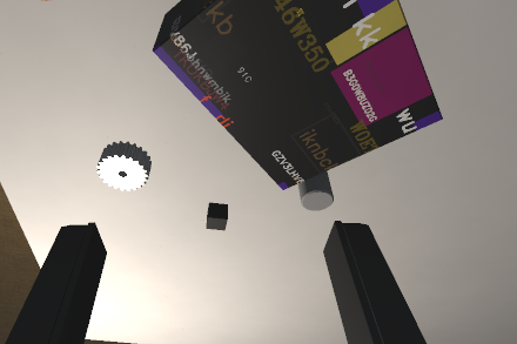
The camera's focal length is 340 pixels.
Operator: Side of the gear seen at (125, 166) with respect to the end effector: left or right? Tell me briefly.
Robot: The gear seen at (125, 166)? left.
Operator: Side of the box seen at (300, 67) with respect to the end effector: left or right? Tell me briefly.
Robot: The box seen at (300, 67)? right.
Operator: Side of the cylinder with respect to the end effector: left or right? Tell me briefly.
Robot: The cylinder? right.
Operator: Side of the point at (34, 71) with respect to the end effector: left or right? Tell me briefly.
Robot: The point at (34, 71)? left.
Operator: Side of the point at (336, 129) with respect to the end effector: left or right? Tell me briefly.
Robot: The point at (336, 129)? right.
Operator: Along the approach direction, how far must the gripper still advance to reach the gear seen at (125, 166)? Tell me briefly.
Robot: 144mm forward.
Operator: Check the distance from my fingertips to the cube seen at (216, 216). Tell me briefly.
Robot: approx 218mm
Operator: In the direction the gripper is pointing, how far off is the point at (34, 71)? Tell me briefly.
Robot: 161mm along the approach axis.
